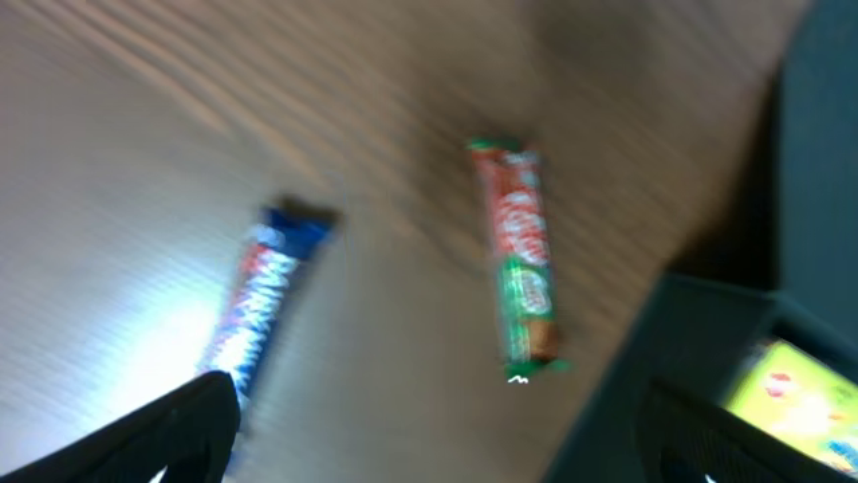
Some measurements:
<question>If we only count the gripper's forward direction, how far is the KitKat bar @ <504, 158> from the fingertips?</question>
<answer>0.175 m</answer>
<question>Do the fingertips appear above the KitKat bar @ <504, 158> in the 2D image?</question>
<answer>No</answer>
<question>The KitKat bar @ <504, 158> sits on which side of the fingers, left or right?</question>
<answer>Right</answer>
